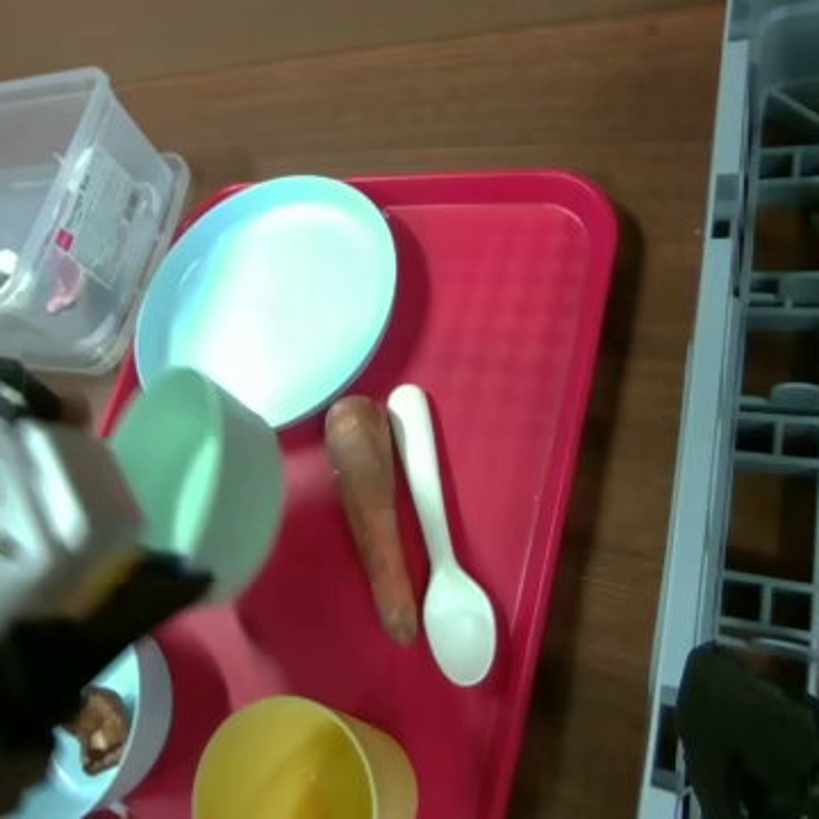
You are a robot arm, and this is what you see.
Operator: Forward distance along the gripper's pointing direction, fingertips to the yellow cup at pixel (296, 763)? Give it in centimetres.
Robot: 15.4 cm
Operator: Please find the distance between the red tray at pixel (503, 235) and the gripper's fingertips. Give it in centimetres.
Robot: 37.2 cm
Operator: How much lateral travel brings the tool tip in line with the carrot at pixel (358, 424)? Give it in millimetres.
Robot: right 14 mm
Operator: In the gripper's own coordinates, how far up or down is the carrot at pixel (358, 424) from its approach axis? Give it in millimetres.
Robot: down 95 mm
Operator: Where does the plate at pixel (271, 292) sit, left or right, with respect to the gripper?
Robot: left
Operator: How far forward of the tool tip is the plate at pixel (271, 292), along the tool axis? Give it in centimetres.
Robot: 39.8 cm
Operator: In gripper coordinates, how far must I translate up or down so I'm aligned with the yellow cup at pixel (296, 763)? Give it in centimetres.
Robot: down 20.1 cm
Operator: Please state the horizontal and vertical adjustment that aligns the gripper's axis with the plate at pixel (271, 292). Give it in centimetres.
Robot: left 3.9 cm / down 6.0 cm
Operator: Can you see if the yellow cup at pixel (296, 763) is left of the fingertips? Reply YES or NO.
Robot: YES
